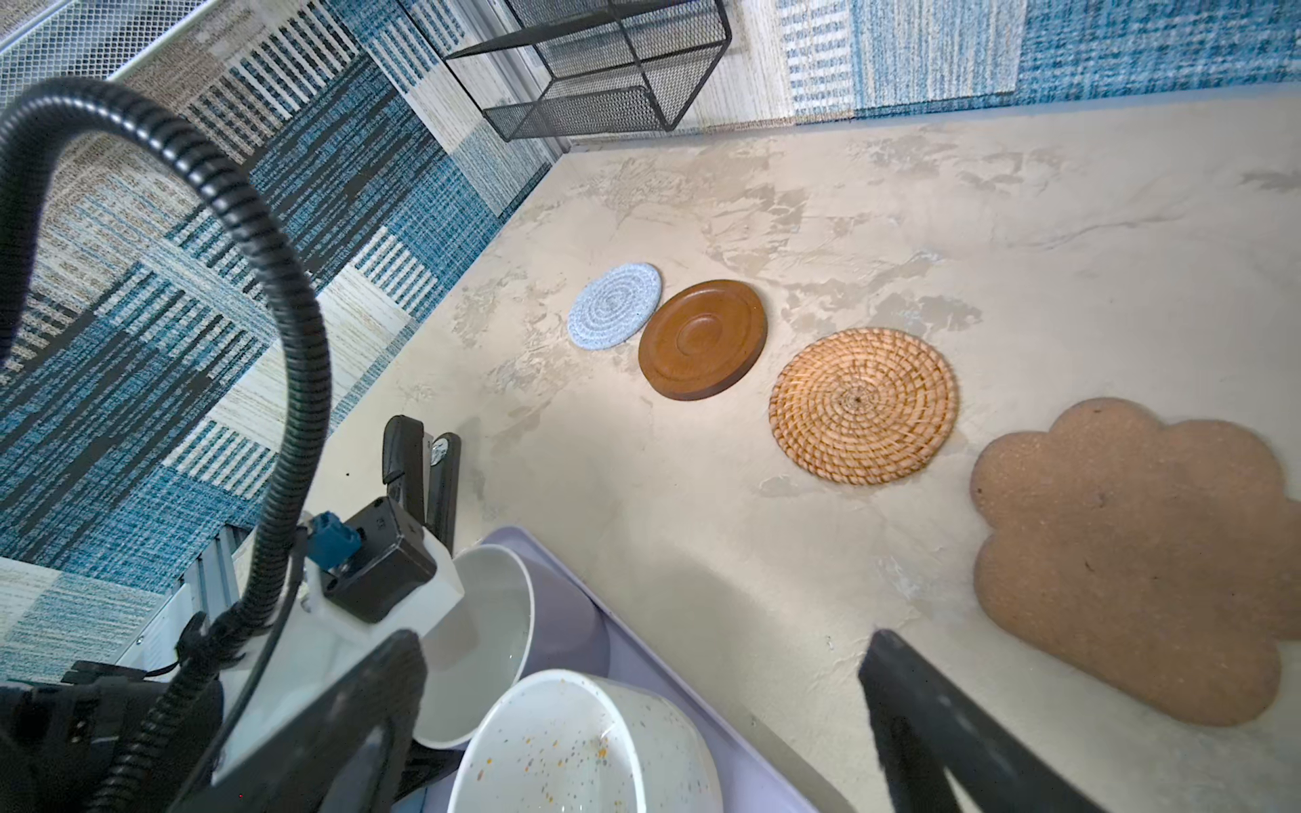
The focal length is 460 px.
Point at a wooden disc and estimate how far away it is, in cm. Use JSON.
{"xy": [707, 334], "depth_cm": 37.6}
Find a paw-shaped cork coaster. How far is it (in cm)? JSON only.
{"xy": [1140, 557], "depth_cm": 19.4}
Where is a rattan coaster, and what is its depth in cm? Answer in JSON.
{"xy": [864, 393], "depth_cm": 28.9}
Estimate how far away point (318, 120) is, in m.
0.580
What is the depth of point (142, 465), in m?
0.555
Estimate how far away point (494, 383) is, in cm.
49.6
